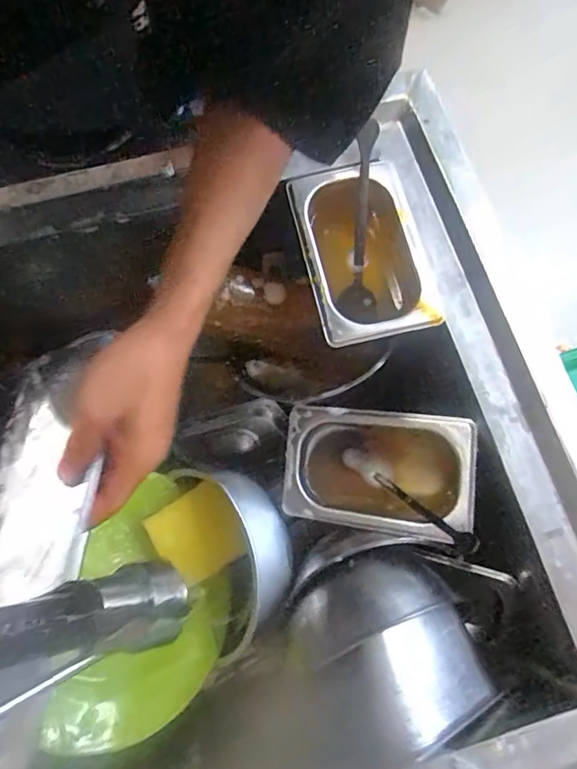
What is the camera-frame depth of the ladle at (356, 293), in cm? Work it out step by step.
Opposite edges: (366, 122), (361, 323)
Actual size across the line of sight ≈ 20.4 cm
Apparent size = √((366 − 361)² + (323 − 122)²) = 201 px
Focal length ≈ 520 px
Distance = focal length × actual size ÷ apparent size = 520 × 20.4 ÷ 201 = 52.8 cm
